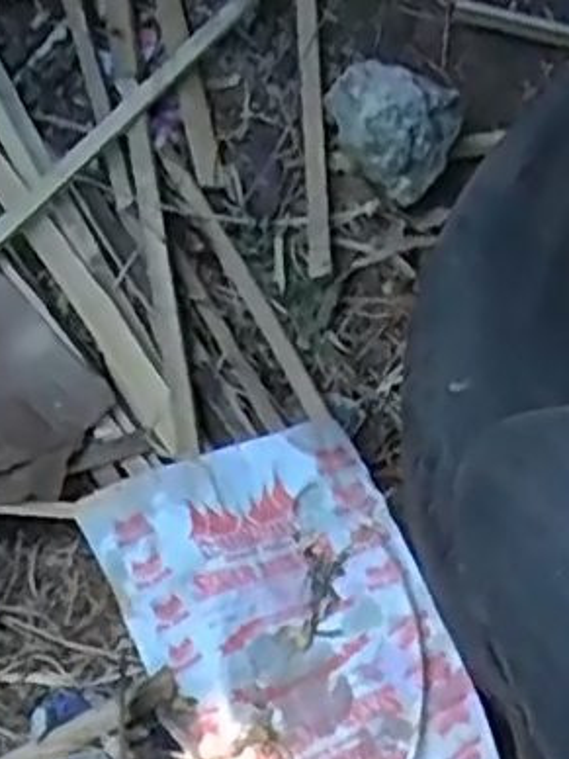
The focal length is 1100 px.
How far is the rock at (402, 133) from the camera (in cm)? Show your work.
Opposite edges: (324, 100), (448, 157)
Actual size: about 11.3 cm
Size in the image = sqrt((448 - 324)^2 + (157 - 100)^2) = 136 px
Distance from the camera = focal length * actual size / size in the image = 1100 * 11.3 / 136 = 91.4 cm
